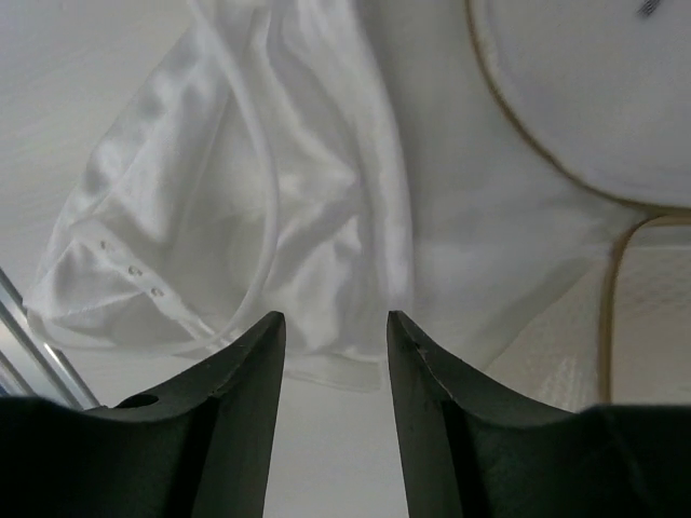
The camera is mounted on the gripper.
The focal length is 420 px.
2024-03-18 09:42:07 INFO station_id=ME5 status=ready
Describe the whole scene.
A crumpled white garment lies on a pale surface, with pale items edged in brown trim to its right. Two black gripper fingers reach in from the bottom, and shiny metal rods show at the left edge. The lighting is dim and parts of the view are blurred.
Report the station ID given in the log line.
ME5
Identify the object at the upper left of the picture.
It is a white fabric garment with a thin strap and a row of small eyelets, probably a bra.
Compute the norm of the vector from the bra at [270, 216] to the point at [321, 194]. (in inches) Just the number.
0.9
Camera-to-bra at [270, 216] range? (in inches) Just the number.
6.6
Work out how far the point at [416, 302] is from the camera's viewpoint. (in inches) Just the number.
7.7
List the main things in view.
White garment, pale brown-edged items, metal rods, black gripper fingers
